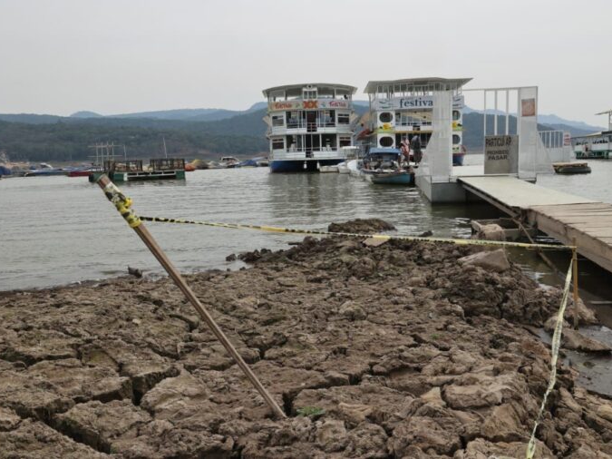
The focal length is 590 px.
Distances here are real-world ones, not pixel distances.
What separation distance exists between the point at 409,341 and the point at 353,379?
1026 millimetres

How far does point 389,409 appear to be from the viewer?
385cm

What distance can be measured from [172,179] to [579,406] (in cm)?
5512

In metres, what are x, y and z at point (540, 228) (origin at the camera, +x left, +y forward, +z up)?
(-4.46, 11.26, 0.03)

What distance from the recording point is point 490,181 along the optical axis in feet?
65.4

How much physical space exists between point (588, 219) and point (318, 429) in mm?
7947

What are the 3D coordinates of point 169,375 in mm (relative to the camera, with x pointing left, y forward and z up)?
(1070, 4654, -1144)

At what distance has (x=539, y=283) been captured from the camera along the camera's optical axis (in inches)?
347

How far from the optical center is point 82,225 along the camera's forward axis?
19860mm

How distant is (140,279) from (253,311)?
143 inches

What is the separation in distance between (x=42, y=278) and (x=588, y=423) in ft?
32.2

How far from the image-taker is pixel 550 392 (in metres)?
4.20

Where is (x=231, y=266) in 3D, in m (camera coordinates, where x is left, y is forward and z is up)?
(1.41, 11.28, -0.70)

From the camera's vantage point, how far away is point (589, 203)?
39.9 ft

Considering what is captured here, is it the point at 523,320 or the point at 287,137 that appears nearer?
the point at 523,320

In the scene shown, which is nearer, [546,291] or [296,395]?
[296,395]

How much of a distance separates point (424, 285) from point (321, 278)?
1.59 metres

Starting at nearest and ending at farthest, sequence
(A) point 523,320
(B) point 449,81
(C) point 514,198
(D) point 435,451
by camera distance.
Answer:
(D) point 435,451
(A) point 523,320
(C) point 514,198
(B) point 449,81

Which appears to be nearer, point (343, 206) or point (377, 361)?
point (377, 361)

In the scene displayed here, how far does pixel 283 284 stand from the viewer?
328 inches

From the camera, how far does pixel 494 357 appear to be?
4995mm

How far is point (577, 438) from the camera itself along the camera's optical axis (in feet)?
11.8

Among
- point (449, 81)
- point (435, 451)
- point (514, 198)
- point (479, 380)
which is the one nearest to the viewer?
point (435, 451)
